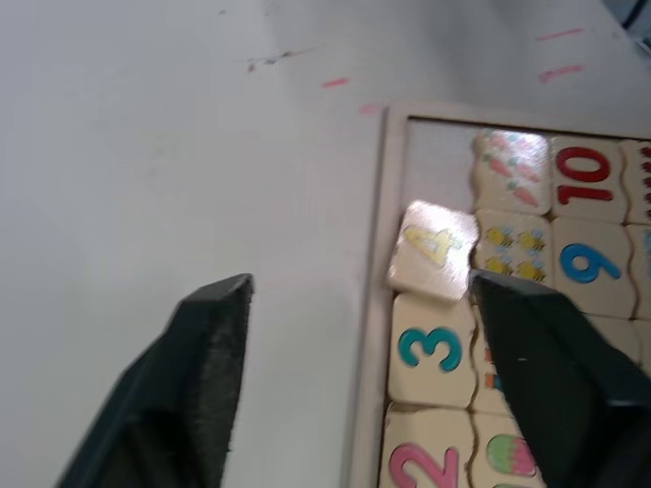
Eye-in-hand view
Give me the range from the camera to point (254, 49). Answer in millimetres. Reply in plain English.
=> The z-distance from the camera to point (254, 49) is 197mm.
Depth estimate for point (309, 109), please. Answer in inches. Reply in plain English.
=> Relative to the camera, point (309, 109) sits at a depth of 7.3in.
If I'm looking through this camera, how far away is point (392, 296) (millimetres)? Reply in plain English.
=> The distance between the lens and point (392, 296) is 155mm.
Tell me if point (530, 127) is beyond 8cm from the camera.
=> Yes
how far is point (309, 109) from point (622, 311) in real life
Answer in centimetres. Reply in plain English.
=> The vector from point (622, 311) to point (309, 109) has a length of 15.0cm.
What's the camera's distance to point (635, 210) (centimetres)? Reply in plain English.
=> Measured from the camera, point (635, 210) is 16.2cm away.
